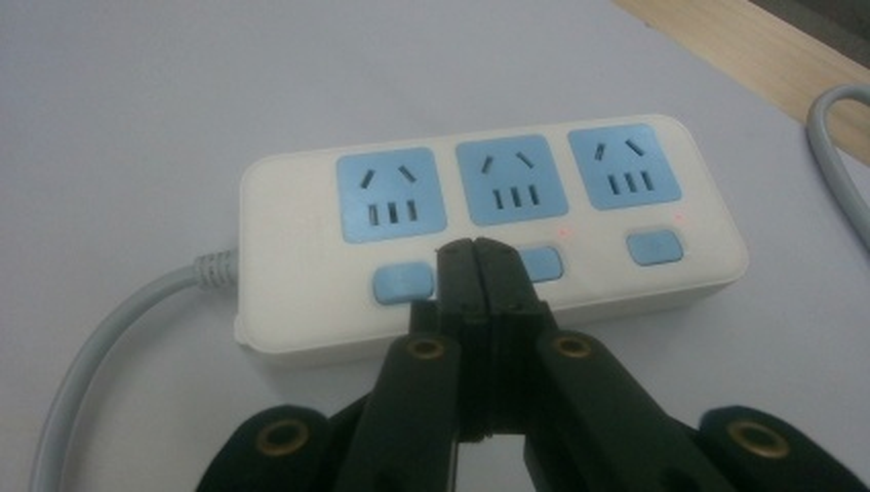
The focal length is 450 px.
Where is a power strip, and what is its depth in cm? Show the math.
Position in the image: (589, 191)
Endpoints: (240, 265), (725, 207)
Size in pixels = sqrt((725 - 240)**2 + (265 - 207)**2) = 488 px
Actual size ~ 16.4 cm
Depth = focal length * actual size / size in pixels = 450 * 16.4 / 488 = 15.1 cm
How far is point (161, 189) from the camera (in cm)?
18.2
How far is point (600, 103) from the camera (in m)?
0.211
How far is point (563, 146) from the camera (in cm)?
16.2
